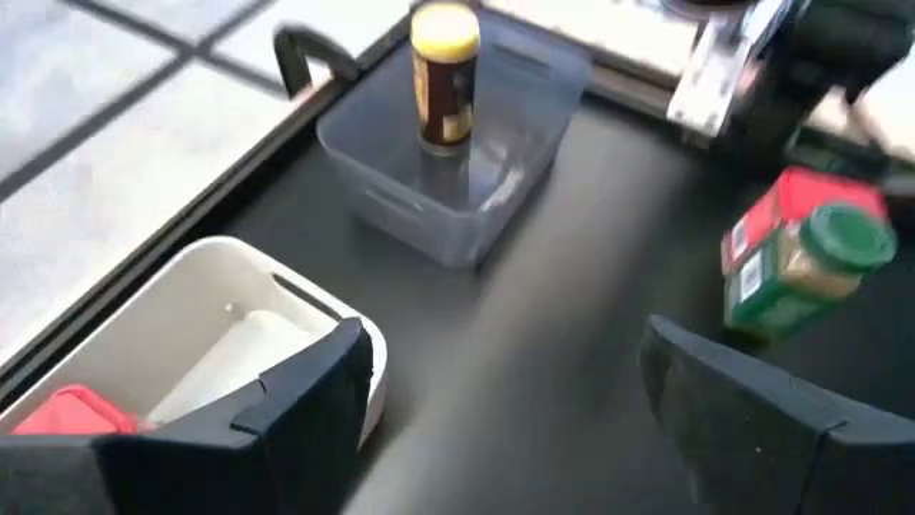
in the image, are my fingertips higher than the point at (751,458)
yes
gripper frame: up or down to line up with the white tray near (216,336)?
down
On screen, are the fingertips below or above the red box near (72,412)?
above
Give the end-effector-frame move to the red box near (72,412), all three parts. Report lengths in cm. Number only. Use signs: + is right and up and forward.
-18.5, -7.8, 7.2
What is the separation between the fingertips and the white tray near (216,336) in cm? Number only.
27.0
